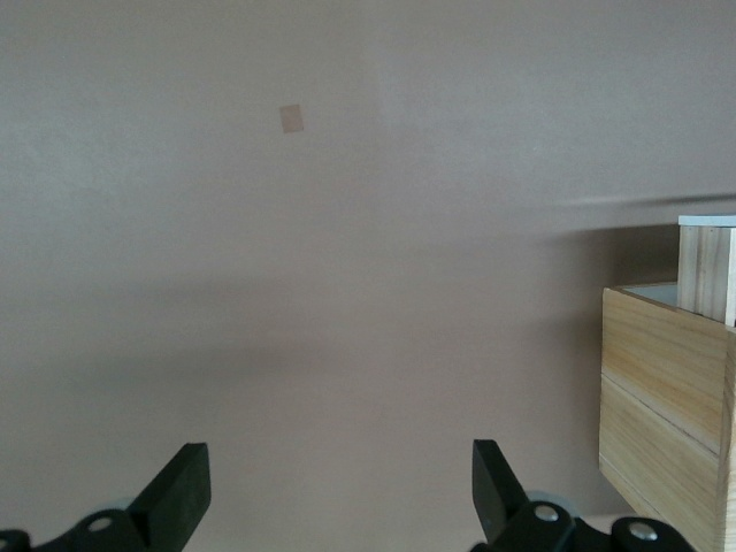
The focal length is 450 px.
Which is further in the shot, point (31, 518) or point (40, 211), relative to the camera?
point (31, 518)

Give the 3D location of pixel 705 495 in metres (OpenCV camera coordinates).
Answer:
(0.305, 0.195, 0.404)

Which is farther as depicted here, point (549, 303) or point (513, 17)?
point (549, 303)

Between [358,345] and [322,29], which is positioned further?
[358,345]

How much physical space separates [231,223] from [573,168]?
1.349ft

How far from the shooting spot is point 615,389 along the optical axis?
1.791 ft

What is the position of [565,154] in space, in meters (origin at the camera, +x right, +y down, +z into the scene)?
(0.229, -0.150, 0.525)

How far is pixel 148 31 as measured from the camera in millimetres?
483

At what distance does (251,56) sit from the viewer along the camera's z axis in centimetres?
49.0

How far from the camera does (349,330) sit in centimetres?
55.8

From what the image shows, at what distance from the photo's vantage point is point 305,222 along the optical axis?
529mm

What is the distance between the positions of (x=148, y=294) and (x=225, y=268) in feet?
0.33

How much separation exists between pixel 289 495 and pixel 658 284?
551mm

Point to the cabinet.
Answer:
(667,403)

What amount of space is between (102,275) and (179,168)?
0.16 m

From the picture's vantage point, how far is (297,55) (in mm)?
491

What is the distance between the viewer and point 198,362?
0.56m

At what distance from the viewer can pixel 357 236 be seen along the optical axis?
1.754ft
